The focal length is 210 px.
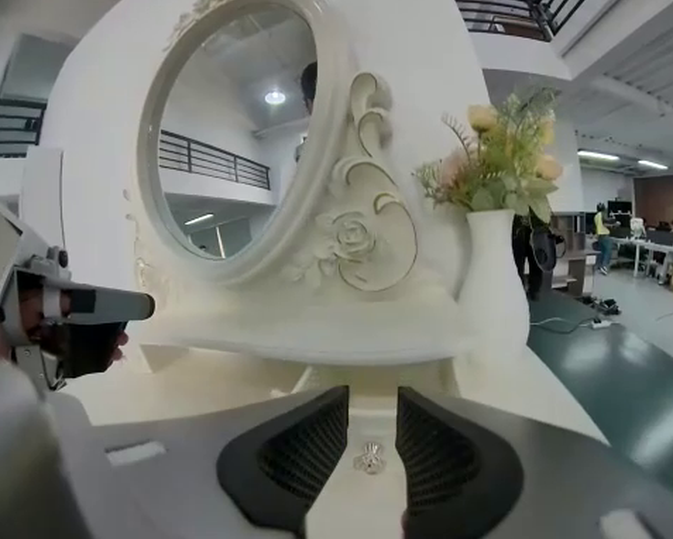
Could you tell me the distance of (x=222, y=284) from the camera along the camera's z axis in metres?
0.399

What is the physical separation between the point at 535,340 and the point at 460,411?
230.4cm

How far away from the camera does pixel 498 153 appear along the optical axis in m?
0.187

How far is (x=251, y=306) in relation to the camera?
0.384 m

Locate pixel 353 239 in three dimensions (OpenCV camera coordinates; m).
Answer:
(0.023, -0.043, 0.297)

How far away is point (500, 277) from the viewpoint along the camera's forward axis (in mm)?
231

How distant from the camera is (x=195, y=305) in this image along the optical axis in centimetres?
45.5

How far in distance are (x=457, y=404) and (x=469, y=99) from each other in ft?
1.305

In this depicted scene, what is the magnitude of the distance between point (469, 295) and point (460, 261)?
5.9 cm

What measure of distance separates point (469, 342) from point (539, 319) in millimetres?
2642

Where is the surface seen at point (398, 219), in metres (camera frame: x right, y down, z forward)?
(0.083, -0.069, 0.279)

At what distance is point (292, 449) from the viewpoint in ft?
0.222

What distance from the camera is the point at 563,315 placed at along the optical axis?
63.04 inches

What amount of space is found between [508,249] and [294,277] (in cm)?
31.4

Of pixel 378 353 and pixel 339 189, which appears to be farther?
pixel 339 189

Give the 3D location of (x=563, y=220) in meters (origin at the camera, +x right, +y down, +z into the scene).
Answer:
(3.772, -0.927, 2.379)

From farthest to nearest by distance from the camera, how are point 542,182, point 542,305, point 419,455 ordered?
point 542,305, point 542,182, point 419,455

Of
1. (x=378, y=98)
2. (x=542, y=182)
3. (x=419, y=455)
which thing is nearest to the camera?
(x=419, y=455)

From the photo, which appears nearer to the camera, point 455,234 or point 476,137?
point 476,137

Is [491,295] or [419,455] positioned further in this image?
[491,295]

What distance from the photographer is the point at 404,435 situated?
0.254 ft

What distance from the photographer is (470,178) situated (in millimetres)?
224

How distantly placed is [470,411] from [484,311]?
0.237 metres
